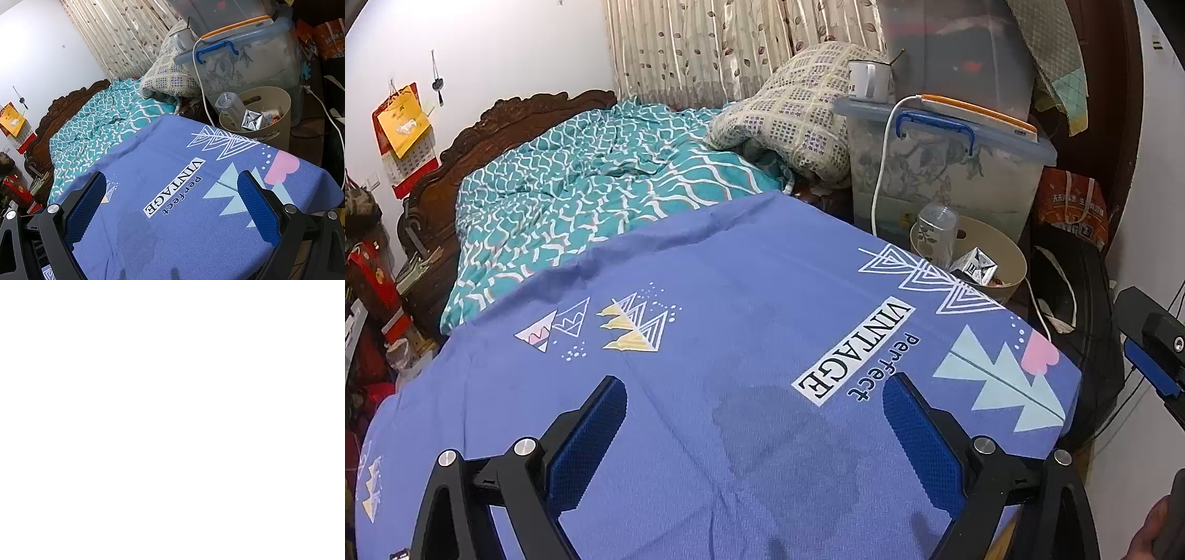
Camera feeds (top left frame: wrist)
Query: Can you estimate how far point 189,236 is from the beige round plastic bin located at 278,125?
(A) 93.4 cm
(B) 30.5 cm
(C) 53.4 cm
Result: B
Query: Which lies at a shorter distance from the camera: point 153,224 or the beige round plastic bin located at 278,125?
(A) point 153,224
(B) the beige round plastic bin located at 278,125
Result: A
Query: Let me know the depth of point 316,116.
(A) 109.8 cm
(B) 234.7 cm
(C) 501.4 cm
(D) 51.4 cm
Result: D
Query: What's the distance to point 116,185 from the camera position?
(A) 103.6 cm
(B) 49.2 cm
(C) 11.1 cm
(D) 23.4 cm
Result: B
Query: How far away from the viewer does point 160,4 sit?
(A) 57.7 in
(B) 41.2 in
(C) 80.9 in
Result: B
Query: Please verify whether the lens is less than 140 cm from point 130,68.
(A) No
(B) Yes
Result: A
